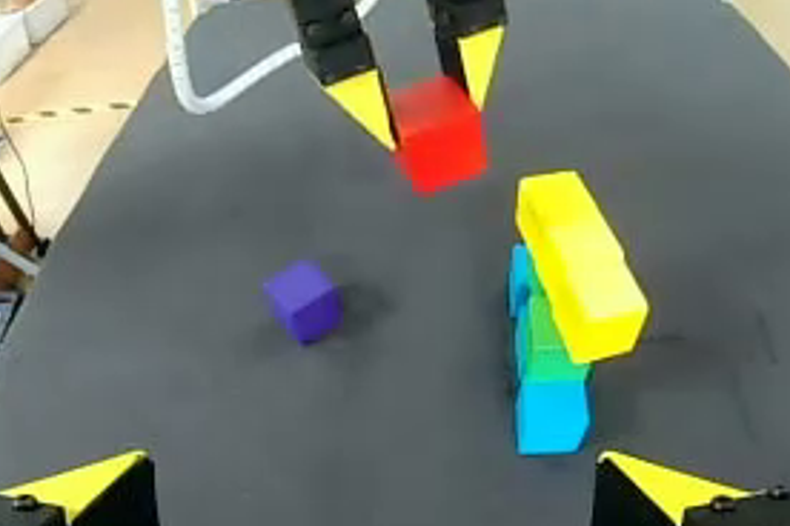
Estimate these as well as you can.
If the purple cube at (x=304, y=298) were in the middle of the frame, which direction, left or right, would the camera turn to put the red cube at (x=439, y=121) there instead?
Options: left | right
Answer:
right
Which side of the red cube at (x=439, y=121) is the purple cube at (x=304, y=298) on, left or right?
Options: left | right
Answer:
left
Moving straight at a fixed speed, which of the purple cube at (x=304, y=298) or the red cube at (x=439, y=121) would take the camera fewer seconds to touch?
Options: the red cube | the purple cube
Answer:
the red cube
